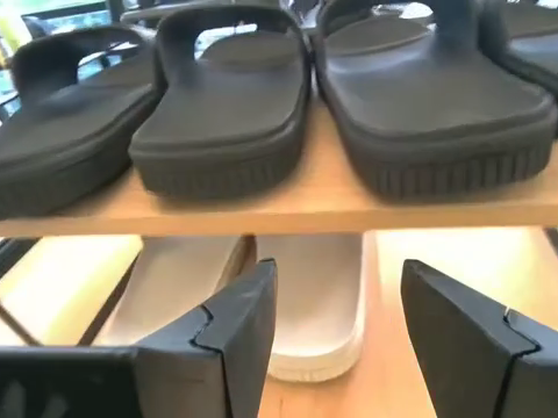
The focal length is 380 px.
the beige slide at [321, 305] or the matte black rubber at [419, 161] closer to end-of-arm tool = the matte black rubber
the wide strap at [47, 59] L/R of the jaws = left
the black slide at [217, 143] distance (gripper tips) = 8.2 cm
the wide strap at [47, 59] forward offset from the gripper tips along the gripper's axis = 14.3 cm
